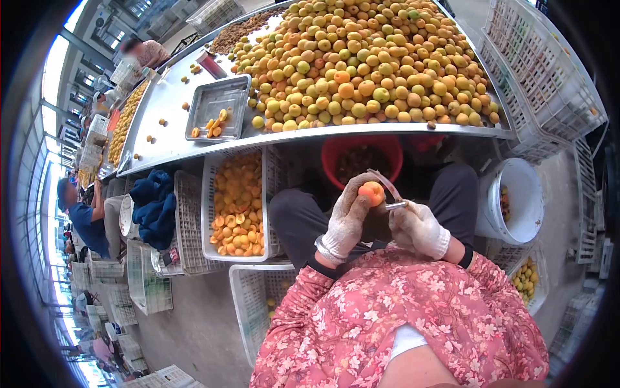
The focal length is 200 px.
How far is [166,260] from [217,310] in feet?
1.864

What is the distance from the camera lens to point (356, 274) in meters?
0.327

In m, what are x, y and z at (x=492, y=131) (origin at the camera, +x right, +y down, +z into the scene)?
(0.528, -0.186, 0.399)

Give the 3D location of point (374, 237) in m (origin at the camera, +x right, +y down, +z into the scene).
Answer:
(0.138, 0.105, 0.457)

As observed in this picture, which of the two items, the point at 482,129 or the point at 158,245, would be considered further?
the point at 158,245

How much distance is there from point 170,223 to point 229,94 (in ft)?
2.031

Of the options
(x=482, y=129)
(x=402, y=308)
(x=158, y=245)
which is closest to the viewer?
(x=402, y=308)

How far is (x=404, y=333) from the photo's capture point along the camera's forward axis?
7.09 inches

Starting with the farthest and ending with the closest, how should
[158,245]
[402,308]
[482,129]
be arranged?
[158,245]
[482,129]
[402,308]

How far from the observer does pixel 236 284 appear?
69.6 centimetres

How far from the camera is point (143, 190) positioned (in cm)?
66.6

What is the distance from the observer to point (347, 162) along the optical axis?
0.856m

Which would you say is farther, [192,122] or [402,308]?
[192,122]

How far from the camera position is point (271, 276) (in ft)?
3.043

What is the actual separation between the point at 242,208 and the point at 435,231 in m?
0.704

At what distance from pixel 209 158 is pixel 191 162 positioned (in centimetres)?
24.4

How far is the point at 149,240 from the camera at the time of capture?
2.236 ft

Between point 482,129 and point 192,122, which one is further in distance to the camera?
point 192,122

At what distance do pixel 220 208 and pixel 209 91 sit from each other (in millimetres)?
536

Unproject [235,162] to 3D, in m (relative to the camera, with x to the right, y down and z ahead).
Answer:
(-0.404, -0.153, 0.910)

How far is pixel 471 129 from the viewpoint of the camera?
41.9 cm

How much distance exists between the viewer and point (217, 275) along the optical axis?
1.023 m

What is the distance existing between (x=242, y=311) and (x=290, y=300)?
0.520m
